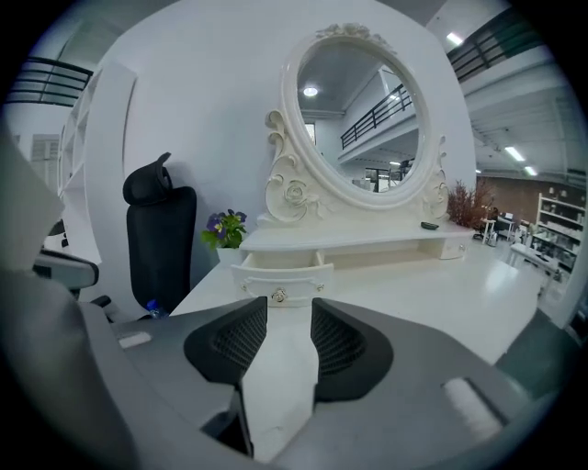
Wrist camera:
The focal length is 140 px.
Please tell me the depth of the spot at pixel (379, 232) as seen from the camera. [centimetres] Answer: 31.9
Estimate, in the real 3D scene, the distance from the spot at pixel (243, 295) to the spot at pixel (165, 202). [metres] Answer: 0.440
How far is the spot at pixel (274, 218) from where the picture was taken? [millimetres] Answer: 381
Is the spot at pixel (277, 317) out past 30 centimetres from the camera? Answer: no
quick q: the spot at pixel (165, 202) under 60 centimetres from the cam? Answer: yes
